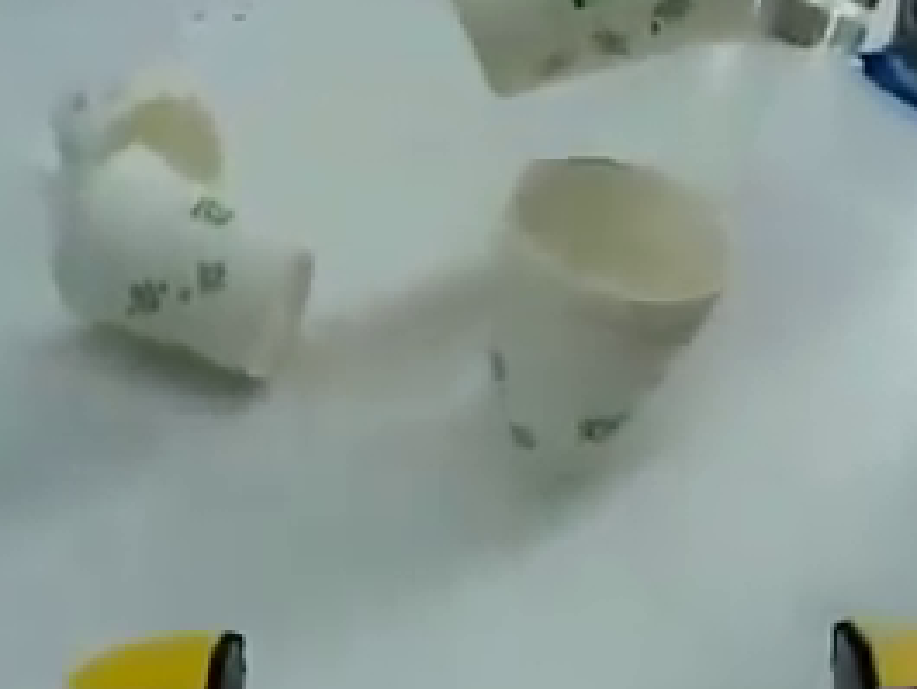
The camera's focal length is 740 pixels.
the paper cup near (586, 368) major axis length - 10 cm
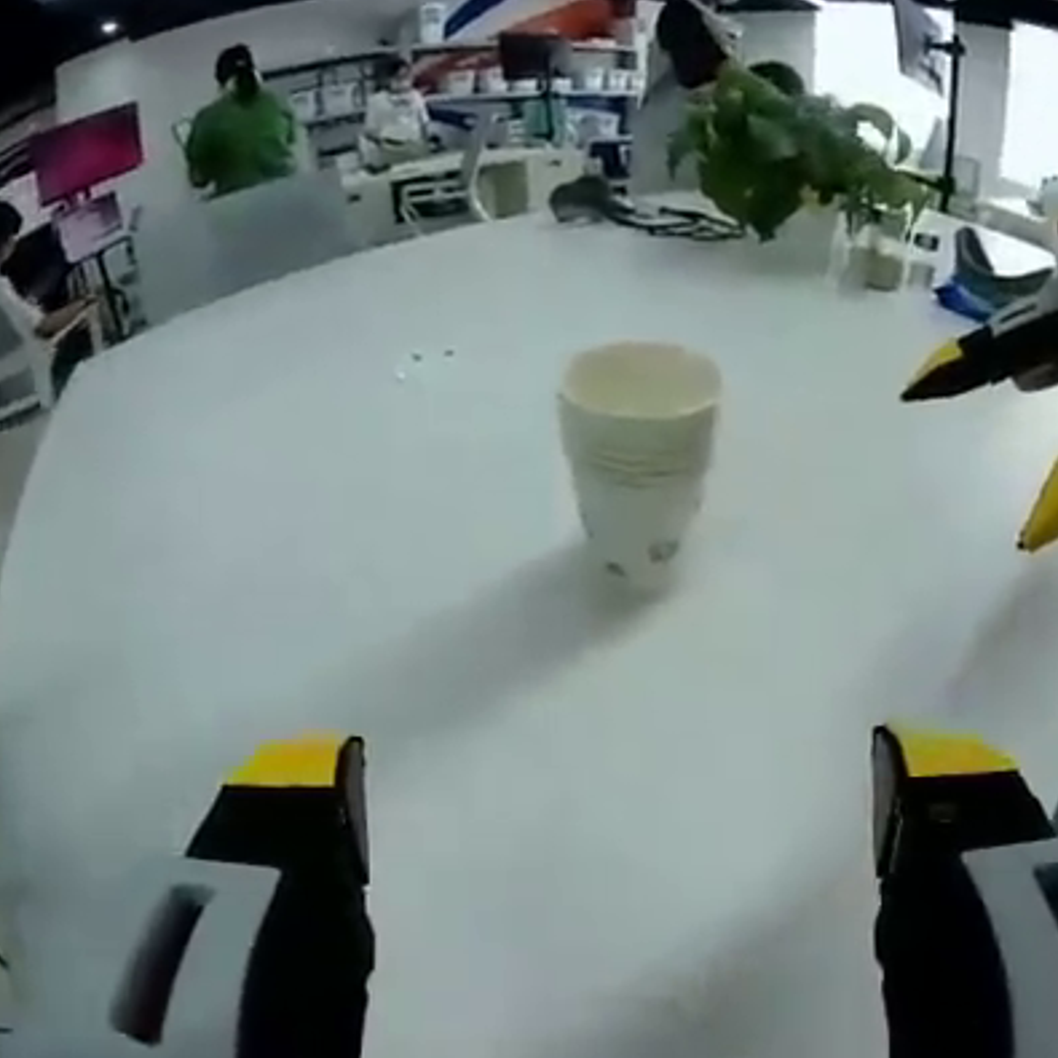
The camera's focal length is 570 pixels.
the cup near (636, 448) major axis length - 11 cm
